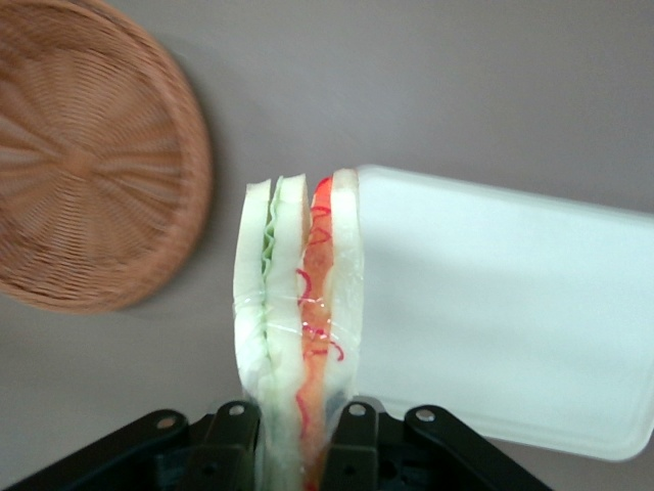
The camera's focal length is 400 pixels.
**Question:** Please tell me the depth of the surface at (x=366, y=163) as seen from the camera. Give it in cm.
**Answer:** It's roughly 40.1 centimetres from the lens.

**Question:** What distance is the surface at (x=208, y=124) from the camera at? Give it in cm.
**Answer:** About 40.1 centimetres.

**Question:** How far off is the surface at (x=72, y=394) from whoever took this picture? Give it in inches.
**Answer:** Approximately 18.7 inches.

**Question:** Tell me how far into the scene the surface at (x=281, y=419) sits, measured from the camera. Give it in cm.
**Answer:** Its depth is about 11.8 centimetres.

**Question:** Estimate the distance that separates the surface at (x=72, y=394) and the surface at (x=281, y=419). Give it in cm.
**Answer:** Approximately 47.9 centimetres.

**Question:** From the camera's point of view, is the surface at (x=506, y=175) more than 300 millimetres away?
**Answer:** Yes

